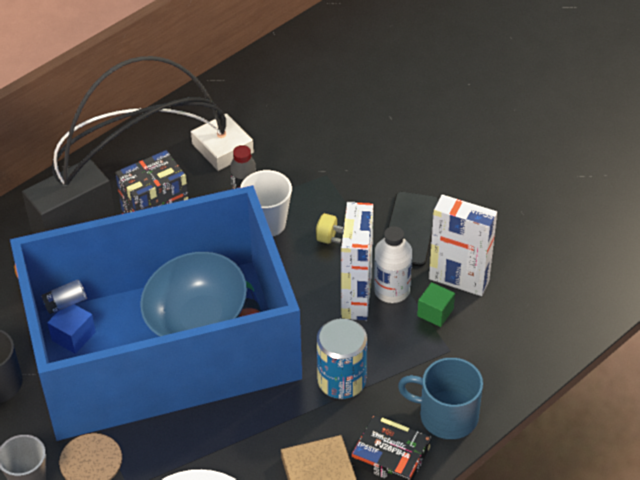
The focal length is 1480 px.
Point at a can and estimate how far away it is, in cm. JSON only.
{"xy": [341, 358], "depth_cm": 215.9}
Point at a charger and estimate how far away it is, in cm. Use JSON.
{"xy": [328, 229], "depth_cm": 241.4}
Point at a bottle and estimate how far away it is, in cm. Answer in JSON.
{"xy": [392, 266], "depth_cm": 229.3}
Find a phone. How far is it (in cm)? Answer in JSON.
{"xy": [415, 222], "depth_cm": 246.2}
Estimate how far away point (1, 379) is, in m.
2.208
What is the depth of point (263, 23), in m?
2.767
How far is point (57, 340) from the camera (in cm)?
230.3
